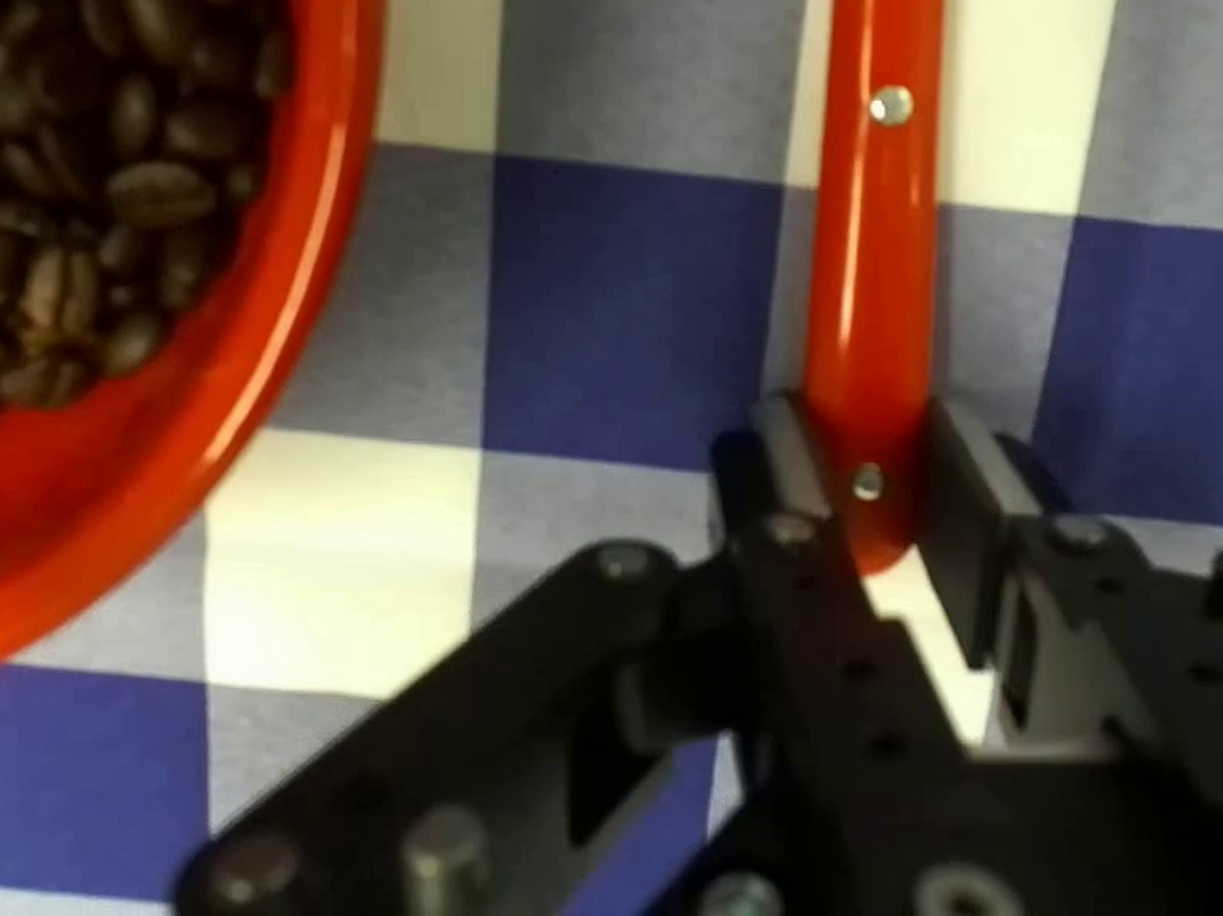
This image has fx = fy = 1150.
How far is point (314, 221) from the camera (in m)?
0.107
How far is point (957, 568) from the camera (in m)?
0.143
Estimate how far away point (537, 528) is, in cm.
17.4
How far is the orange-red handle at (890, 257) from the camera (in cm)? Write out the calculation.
Real span ≈ 1.6 cm
Edge pixels: (814, 252), (935, 260)
Apparent span = √((935 - 814)² + (260 - 252)²) = 121 px
Depth = focal length × real span / apparent span = 1150 × 1.6 / 121 = 15.2 cm
